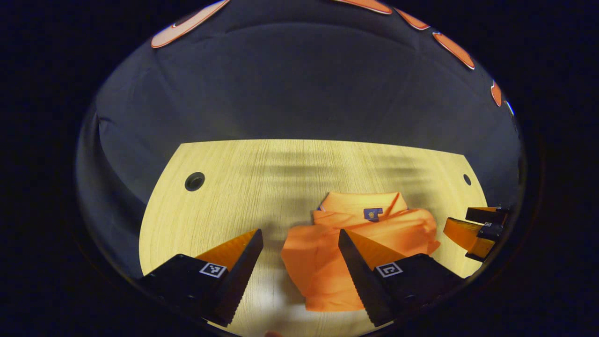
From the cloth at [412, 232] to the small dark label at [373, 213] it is 9.3 cm.
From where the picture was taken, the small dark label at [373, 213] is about 23.2 cm away.
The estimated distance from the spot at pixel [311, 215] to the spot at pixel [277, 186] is 8.9 cm.
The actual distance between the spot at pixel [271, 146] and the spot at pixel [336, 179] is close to 17.9 cm.
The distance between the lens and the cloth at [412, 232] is 18.9 cm.
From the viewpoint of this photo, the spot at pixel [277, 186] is 28.0 cm away.
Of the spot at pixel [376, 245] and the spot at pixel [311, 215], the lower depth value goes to the spot at pixel [376, 245].
